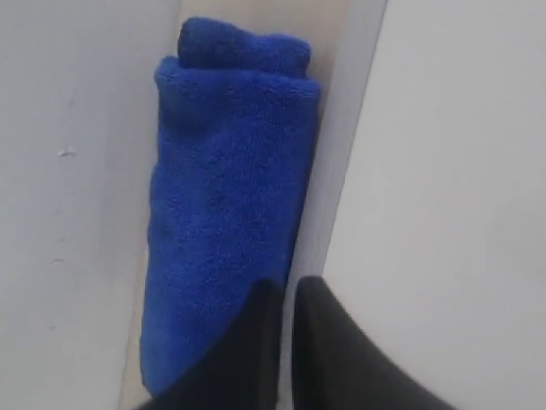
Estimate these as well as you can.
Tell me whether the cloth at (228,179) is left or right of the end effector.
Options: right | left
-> left
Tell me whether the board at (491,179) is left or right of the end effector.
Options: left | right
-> right
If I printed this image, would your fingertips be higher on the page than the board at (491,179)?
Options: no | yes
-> no
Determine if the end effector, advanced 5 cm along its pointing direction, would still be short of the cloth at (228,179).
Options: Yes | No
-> Yes
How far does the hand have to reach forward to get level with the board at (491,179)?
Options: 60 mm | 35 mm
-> 60 mm
